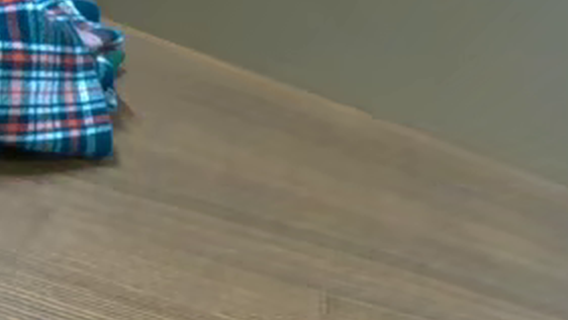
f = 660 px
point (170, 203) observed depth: 0.41 m.
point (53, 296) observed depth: 0.32 m.
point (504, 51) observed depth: 0.59 m.
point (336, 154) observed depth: 0.54 m.
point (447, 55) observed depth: 0.60 m.
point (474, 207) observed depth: 0.55 m.
